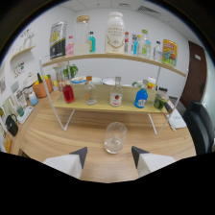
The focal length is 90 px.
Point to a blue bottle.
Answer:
[140, 98]

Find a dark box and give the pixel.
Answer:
(57,40)

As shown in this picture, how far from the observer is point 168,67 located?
6.53 inches

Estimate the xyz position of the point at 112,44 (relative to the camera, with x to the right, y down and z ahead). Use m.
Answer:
(0.013, -0.156, 0.162)

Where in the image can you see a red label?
[116,93]

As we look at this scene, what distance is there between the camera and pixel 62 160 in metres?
0.069

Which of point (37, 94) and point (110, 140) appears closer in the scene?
point (110, 140)

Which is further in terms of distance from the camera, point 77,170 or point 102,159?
point 102,159

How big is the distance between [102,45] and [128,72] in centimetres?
92.4

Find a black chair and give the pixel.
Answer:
(201,126)

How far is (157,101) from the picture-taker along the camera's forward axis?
267 millimetres

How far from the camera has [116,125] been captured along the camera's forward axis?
268mm

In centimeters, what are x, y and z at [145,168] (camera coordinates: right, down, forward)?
(4.0, 6.3, 6.4)

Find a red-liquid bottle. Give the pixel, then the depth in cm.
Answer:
(68,91), 26.5 cm

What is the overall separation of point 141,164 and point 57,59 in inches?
11.17

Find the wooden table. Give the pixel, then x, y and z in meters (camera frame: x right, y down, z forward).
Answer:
(57, 134), at (-0.249, 0.135, 0.353)

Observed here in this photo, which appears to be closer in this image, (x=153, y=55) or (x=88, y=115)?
(x=153, y=55)

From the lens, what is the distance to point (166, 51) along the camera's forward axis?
0.506 feet

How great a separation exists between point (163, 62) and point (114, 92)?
0.636ft

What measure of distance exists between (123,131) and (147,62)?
0.217m

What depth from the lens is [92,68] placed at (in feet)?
6.251

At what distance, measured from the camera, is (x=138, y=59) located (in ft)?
0.554

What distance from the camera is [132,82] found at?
2074 mm
